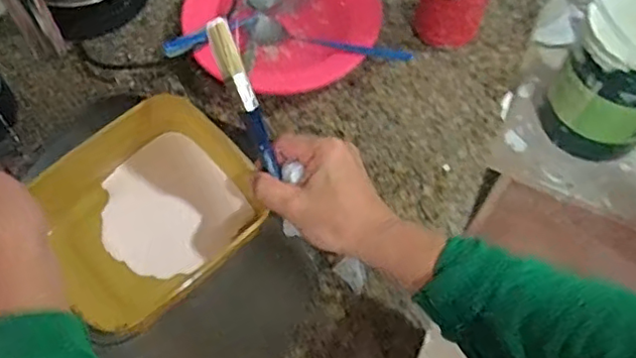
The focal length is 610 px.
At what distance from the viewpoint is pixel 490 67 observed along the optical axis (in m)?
0.714

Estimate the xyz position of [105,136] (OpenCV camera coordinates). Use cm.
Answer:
(-20.1, -4.0, 56.5)

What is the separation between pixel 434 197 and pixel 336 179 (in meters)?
0.167

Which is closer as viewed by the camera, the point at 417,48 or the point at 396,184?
the point at 396,184

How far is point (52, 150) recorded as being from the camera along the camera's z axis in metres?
0.663

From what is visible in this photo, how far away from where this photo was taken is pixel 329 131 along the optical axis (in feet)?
2.187

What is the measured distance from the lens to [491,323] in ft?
1.386

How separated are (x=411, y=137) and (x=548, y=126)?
467 millimetres

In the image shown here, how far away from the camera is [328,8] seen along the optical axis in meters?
0.728

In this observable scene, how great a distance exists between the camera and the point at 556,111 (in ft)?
3.344

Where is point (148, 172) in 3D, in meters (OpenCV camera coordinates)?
(-0.170, -0.006, 0.600)

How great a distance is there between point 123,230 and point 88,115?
0.170 m

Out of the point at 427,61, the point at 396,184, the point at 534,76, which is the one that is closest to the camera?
the point at 396,184

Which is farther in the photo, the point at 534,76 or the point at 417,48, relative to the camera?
the point at 534,76

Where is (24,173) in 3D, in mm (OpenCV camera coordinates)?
(-323, -6, 649)

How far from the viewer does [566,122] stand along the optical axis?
1.007 metres

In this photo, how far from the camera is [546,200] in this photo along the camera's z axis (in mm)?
1054

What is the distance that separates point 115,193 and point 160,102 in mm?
106

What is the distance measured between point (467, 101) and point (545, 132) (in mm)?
410

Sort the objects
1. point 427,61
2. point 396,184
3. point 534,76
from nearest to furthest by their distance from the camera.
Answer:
1. point 396,184
2. point 427,61
3. point 534,76

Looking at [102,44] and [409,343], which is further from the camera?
[102,44]

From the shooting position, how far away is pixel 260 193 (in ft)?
1.706

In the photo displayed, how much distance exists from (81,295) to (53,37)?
26.0 cm
